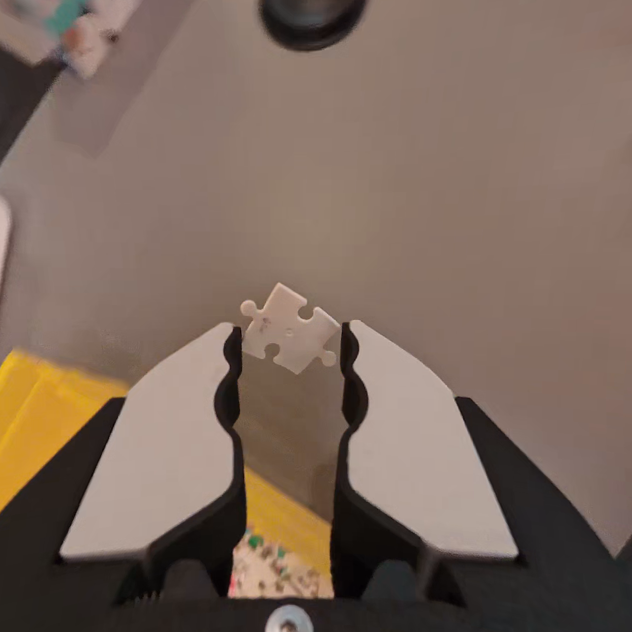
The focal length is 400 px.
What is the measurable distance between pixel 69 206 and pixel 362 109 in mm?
259

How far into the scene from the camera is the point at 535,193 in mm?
307

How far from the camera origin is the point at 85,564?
5.5 cm

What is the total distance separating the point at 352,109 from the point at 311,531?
1.033ft

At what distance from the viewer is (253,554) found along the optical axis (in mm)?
268

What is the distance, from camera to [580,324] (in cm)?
28.7

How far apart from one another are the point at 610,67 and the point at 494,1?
0.326 ft

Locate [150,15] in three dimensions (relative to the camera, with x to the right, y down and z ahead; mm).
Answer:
(-146, -259, 369)

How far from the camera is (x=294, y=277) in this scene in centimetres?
31.4

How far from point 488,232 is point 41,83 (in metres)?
0.407

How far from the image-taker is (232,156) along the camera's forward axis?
1.108ft

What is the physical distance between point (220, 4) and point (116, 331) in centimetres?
29.1

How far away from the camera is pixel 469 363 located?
28.9 cm

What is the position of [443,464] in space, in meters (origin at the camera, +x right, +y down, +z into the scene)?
(0.024, 0.029, 0.075)

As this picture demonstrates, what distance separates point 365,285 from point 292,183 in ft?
0.333

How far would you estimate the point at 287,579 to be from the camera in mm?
263

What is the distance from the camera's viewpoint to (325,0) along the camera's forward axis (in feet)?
1.112

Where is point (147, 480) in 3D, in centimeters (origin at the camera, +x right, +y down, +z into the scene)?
(-3.1, 3.0, 6.8)
